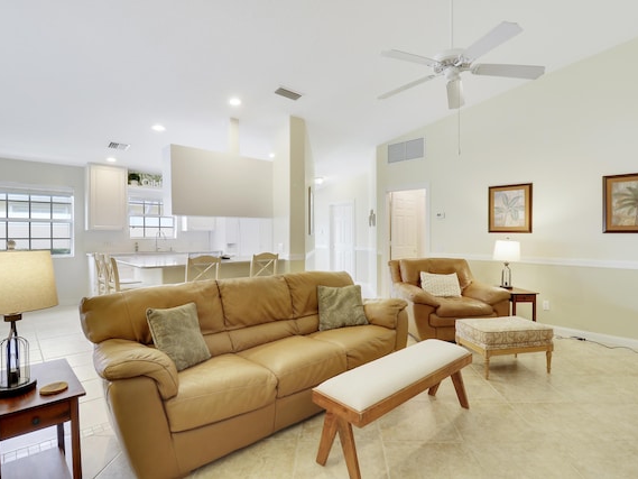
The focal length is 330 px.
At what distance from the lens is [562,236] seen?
4.05 meters

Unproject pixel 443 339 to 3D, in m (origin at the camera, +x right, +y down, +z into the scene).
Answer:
(1.37, 1.10, 3.60)

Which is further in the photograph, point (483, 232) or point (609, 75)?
point (483, 232)

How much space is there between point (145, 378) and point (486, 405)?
228 centimetres

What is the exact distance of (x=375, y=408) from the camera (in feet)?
5.30

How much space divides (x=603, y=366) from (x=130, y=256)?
272 inches

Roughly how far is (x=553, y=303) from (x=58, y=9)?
569 centimetres

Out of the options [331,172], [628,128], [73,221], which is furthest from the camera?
[331,172]

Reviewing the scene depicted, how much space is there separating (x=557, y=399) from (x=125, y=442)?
2871 mm

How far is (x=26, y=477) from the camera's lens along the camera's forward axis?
1.64 meters

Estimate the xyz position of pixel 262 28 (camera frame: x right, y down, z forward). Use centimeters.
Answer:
(-46, -175, 277)

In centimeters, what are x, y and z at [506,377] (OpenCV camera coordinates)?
(165, 122, 287)

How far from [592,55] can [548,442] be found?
419 cm

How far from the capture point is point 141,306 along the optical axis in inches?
86.2

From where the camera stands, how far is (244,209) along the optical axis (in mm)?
4749

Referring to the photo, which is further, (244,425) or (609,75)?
(609,75)

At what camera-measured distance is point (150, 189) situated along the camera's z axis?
6.76 metres

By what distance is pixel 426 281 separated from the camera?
409 cm

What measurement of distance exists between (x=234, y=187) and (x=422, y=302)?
291 cm

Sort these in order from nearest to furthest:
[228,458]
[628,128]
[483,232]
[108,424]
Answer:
1. [228,458]
2. [108,424]
3. [628,128]
4. [483,232]

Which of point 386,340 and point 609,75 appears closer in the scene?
point 386,340

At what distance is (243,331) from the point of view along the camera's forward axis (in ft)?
8.40

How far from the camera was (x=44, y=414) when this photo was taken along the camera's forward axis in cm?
147
